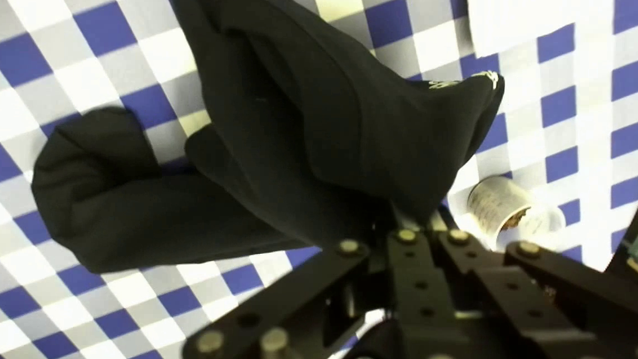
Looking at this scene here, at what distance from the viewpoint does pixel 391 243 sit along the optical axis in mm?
125

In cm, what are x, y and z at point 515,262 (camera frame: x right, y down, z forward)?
(5.8, 2.4, 11.8)

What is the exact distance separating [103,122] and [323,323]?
383mm

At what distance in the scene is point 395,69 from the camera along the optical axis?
44.3 cm

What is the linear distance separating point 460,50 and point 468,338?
1.360 feet

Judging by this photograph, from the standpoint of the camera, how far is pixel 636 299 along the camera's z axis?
0.098 meters

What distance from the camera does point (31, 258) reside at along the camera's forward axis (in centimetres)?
48.7

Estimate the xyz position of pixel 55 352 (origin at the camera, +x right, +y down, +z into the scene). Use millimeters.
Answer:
(-345, 226, 550)

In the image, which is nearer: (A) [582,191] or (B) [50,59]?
(B) [50,59]

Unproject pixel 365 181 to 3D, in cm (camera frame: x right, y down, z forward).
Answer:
(1.9, 0.1, 16.8)

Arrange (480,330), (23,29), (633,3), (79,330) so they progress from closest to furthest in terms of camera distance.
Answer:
1. (480,330)
2. (23,29)
3. (633,3)
4. (79,330)

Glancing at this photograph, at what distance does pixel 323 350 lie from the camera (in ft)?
0.370

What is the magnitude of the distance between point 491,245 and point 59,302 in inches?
20.93

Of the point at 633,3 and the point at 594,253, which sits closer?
the point at 633,3

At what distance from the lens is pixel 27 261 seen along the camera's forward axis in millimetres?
488

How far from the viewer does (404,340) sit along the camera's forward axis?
3.05 inches

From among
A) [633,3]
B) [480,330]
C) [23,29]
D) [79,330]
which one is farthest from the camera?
[79,330]

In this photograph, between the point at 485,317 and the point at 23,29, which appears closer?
the point at 485,317

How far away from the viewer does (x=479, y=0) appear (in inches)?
15.94

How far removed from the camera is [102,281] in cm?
51.4

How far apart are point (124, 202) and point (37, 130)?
11.2 centimetres

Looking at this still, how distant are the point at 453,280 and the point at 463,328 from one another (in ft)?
0.085

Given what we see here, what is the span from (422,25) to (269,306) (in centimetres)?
40.0
